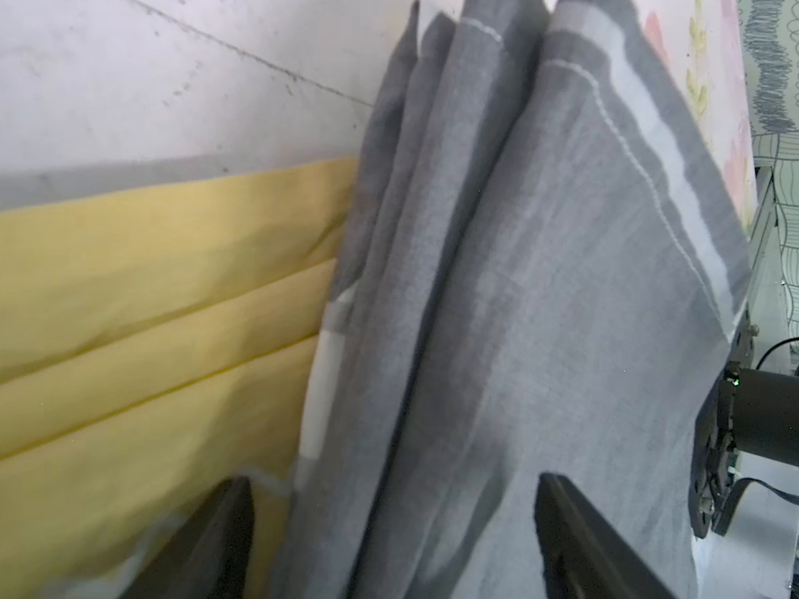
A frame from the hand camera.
What's the lateral misalignment of the grey plaid cloth at pixel (x=536, y=215) relative to the jaws, in meters? Just the number. Use signs: + is right.
+0.027
What's the lateral misalignment of the yellow cloth at pixel (x=31, y=371) relative to the jaws, in meters? Just the number. Use signs: + is right.
-0.054
remaining fingertip advance to the grey plaid cloth at pixel (x=536, y=215), in meters? Just the number.
0.018
How much do I need to move up or down, in my own frame, to center the gripper on the yellow cloth at pixel (x=31, y=371), in meters? Just the number. Use signs: + is down.
-0.044
